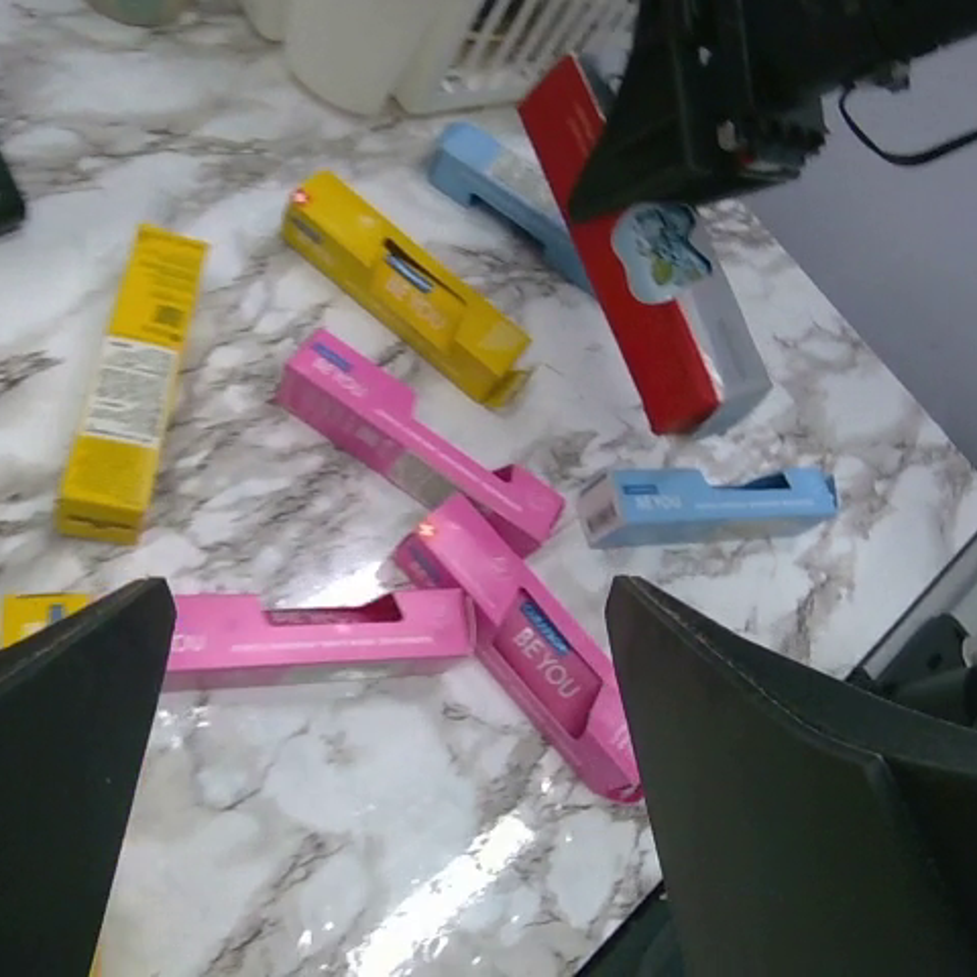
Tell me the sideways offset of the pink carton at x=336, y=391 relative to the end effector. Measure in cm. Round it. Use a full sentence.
Lining my fingers up with the pink carton at x=336, y=391 takes a sideways move of 3 centimetres to the left.
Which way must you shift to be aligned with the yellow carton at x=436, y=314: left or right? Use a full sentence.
To grasp the yellow carton at x=436, y=314, the jaws have to slide right.
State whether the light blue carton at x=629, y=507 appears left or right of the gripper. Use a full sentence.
From the hand's current position, the light blue carton at x=629, y=507 is to the right.
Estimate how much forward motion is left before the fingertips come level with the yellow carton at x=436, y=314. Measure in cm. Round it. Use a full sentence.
In the pointing direction, the distance still to close between the jaws and the yellow carton at x=436, y=314 is 30 centimetres.
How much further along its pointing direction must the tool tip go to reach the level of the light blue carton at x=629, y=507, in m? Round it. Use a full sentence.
For the fingertips to be even with the light blue carton at x=629, y=507, the arm must advance 0.19 metres.
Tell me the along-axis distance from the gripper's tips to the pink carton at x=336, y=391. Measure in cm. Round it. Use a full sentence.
The along-axis distance from the fingertips to the pink carton at x=336, y=391 works out to 22 centimetres.
